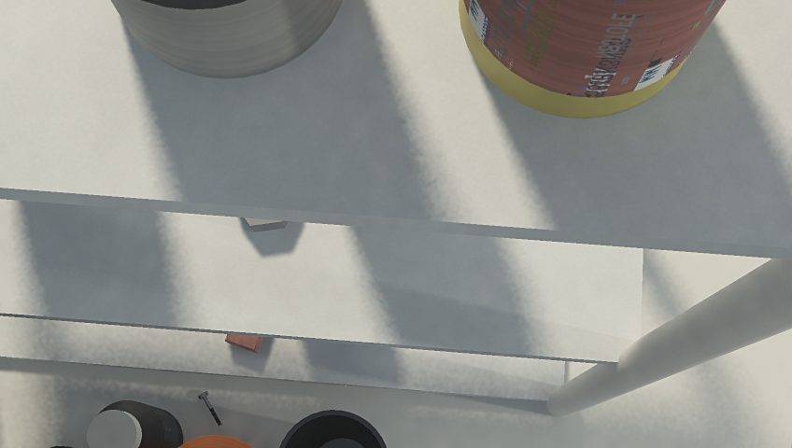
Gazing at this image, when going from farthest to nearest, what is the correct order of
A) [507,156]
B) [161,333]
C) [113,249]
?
[161,333] → [113,249] → [507,156]

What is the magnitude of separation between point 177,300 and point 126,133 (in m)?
0.249

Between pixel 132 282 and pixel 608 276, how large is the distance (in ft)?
0.733

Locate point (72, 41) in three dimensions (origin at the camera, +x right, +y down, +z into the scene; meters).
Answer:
(-0.080, -0.045, 0.265)

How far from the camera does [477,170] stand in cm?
25.7

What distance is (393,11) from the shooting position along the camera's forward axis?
26.6 cm

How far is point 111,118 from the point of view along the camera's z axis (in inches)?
10.25

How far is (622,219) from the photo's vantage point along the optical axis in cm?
25.3

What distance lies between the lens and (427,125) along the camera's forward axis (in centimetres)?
25.9

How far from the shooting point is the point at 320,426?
0.671 m

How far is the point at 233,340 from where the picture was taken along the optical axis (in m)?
0.725

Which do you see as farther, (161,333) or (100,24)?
(161,333)

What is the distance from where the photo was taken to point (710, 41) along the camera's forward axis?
0.865ft

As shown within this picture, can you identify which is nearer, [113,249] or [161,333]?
[113,249]

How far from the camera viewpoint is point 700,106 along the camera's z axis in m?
0.260

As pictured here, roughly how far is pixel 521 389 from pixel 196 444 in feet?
0.726

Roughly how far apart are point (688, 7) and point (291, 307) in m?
0.324

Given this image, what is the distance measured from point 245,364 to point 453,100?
50.8 cm

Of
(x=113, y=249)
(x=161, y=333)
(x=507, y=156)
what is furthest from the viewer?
(x=161, y=333)

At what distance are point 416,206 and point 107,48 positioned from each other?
86 mm

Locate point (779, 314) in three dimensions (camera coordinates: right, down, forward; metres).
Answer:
(0.104, 0.024, 0.290)

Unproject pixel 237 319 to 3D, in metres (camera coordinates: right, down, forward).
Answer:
(-0.074, 0.045, 0.497)

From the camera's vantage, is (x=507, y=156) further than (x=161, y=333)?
No
